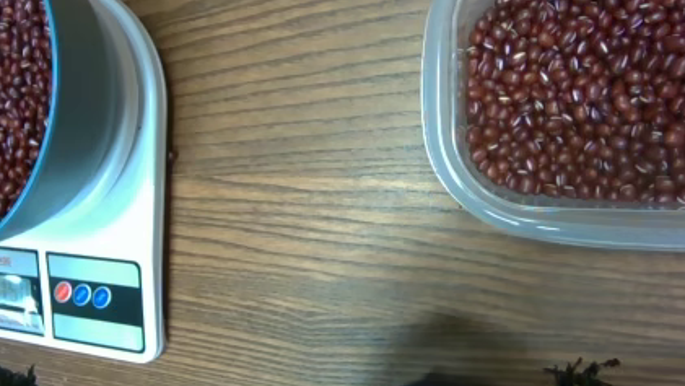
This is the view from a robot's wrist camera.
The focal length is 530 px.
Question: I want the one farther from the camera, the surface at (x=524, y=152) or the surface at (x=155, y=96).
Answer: surface at (x=155, y=96)

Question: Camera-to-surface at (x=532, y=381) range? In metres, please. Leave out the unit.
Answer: 0.261

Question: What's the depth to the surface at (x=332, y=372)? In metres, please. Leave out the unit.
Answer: 0.284

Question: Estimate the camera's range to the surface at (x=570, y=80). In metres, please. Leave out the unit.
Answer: 0.234

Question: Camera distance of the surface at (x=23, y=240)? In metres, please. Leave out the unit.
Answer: 0.306

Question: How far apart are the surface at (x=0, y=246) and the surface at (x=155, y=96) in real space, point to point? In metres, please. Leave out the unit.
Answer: 0.143

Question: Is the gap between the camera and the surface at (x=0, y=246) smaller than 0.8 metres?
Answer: yes

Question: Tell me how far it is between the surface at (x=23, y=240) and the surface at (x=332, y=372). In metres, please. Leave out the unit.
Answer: 0.203

